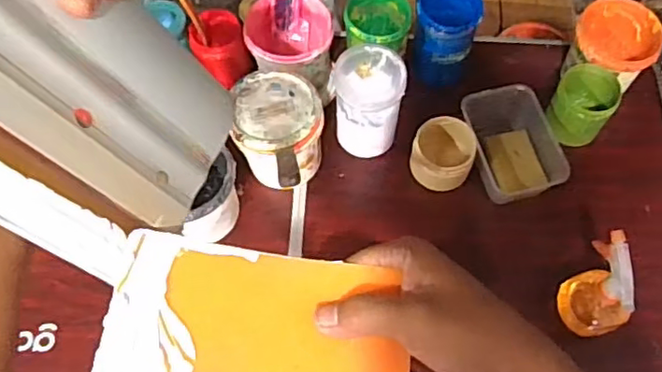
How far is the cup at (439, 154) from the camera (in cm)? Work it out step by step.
Opposite edges: (444, 115), (444, 192)
Real size ~ 11.3 cm
Apparent size = 192 - 115 = 77 px
Focal length ~ 600 px
Depth = focal length * real size / apparent size = 600 * 11.3 / 77 = 88.1 cm
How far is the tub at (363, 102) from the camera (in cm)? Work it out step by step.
Opposite edges: (368, 44), (368, 159)
Real size ~ 16.8 cm
Apparent size = 159 - 44 = 115 px
Depth = focal length * real size / apparent size = 600 * 16.8 / 115 = 87.7 cm
